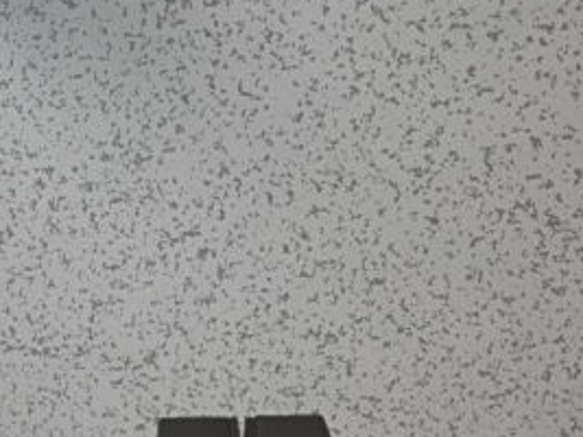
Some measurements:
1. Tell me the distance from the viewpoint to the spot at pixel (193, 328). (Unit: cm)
34.3
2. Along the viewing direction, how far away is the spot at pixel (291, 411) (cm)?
34.9
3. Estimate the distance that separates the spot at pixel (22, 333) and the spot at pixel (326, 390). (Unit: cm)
13.5
